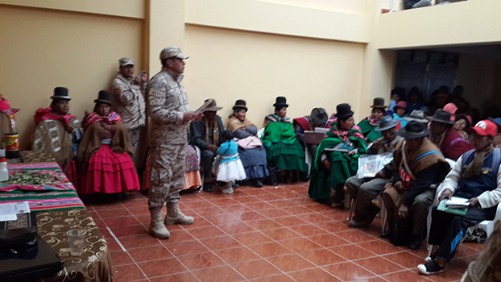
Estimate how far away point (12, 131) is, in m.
3.365
